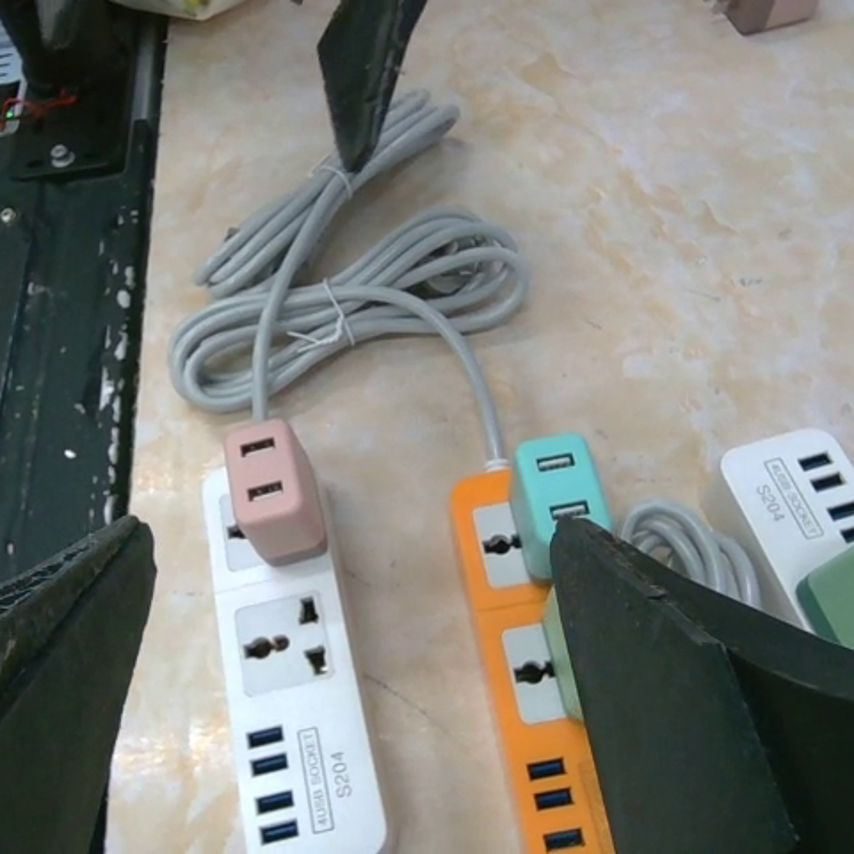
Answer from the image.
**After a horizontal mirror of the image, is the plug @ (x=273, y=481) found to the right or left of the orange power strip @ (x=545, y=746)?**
Right

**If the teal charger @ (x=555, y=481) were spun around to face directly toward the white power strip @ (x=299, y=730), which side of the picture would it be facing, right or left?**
Left

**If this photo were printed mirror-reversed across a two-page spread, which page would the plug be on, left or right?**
Right

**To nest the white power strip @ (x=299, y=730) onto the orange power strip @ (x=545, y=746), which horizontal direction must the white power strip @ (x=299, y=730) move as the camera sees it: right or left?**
Right

